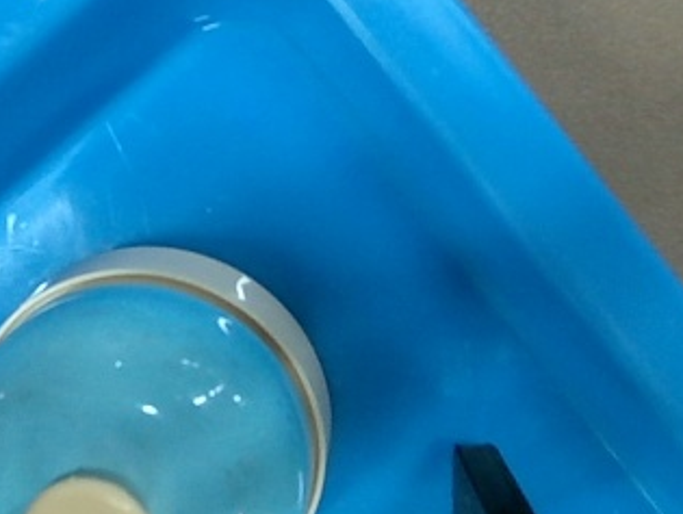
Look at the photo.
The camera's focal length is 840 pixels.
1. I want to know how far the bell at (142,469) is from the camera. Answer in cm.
Approx. 12.1 cm
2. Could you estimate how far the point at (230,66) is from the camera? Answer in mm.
Approx. 141 mm
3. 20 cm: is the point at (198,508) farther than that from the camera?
Nope
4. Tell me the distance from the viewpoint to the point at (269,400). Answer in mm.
Approx. 132 mm
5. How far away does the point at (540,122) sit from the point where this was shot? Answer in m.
Approx. 0.116 m
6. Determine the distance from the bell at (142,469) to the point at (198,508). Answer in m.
Approx. 0.010 m
